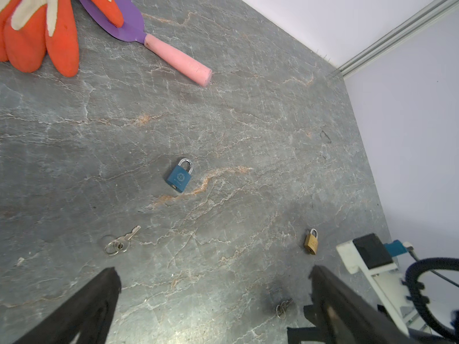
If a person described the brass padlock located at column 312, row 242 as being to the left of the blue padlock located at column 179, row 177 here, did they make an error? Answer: yes
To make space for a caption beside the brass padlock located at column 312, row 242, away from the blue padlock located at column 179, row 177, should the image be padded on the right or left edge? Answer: right
